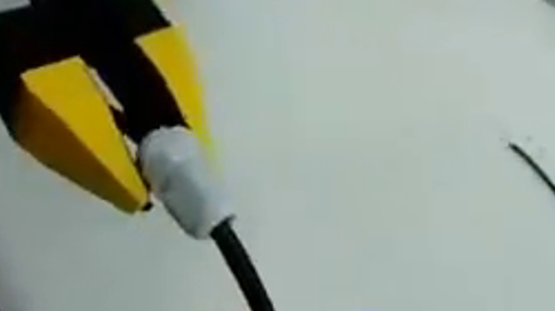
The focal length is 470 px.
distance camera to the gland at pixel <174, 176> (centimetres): 12.3
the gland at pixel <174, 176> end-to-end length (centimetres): 3.2
